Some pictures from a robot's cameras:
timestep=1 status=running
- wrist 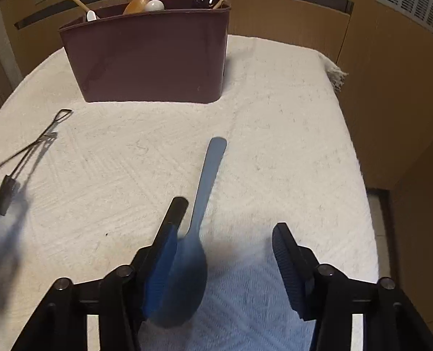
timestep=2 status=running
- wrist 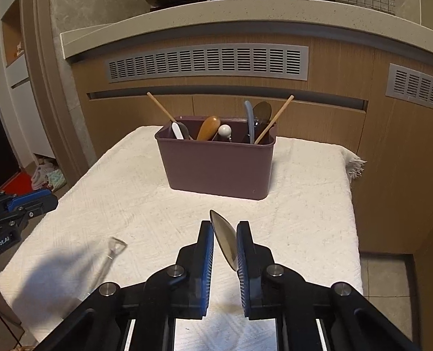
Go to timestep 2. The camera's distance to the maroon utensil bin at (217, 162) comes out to 33.6 cm.
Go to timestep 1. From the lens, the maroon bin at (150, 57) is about 18.8 cm away.
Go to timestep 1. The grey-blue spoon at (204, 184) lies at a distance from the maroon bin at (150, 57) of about 13.4 cm.
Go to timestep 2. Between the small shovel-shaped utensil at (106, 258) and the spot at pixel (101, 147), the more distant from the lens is the spot at pixel (101, 147).
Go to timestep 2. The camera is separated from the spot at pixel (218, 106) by 55.0 cm.
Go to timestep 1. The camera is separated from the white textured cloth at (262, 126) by 21.1 cm.
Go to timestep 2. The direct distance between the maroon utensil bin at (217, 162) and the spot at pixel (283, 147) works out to 21.9 cm.
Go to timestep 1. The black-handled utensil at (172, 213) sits 15.6 cm from the camera.
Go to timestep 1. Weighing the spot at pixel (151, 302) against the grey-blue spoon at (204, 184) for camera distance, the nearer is the spot at pixel (151, 302).
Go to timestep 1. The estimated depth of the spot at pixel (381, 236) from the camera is 64.3 cm.
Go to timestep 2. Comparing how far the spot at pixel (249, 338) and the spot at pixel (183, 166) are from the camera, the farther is the spot at pixel (183, 166).
